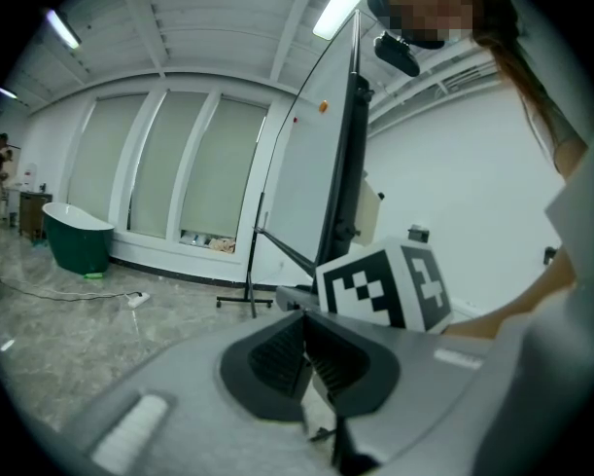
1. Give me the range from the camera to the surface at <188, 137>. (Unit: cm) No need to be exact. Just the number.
136
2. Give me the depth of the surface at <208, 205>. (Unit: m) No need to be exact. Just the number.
1.54
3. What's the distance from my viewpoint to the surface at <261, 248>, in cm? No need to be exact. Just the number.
169
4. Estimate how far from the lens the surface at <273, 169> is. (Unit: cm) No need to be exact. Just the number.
167
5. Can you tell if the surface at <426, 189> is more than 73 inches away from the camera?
no
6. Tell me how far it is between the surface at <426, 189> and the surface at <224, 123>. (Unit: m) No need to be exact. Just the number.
2.39
